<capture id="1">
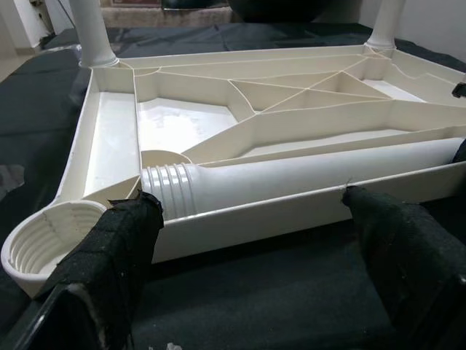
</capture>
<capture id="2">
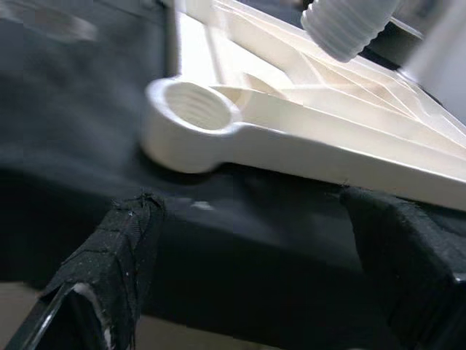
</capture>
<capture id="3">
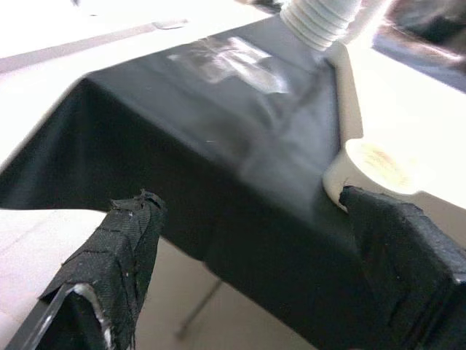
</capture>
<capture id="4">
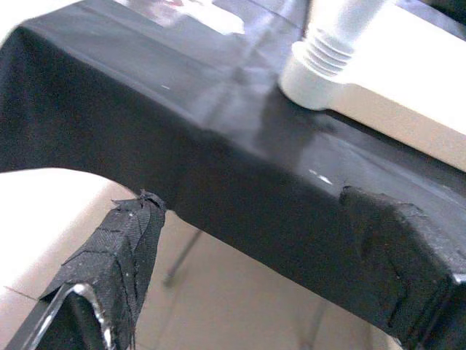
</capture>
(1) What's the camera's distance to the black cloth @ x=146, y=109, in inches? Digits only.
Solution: 8.5
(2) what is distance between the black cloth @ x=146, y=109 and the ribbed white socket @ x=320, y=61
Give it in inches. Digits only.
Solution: 5.7
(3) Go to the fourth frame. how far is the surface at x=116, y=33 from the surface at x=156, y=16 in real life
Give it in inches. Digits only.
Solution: 2.2
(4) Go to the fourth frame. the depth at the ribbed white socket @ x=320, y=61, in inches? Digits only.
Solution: 9.5
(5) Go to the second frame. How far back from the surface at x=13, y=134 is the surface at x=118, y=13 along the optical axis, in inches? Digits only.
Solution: 7.3
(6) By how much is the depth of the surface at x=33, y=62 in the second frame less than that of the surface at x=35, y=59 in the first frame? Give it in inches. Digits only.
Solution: 13.4
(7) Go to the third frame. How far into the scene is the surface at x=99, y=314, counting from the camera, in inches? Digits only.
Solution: 2.4
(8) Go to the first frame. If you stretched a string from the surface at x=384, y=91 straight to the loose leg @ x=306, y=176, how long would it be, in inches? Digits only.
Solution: 12.6
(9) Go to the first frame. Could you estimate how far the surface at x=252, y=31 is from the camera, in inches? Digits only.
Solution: 30.4
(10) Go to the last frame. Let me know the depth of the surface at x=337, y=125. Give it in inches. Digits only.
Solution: 10.7
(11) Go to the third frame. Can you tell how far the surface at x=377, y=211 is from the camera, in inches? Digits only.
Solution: 3.3
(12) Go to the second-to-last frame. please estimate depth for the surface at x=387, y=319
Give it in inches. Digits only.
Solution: 2.9
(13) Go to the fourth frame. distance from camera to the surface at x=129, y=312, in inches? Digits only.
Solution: 2.8
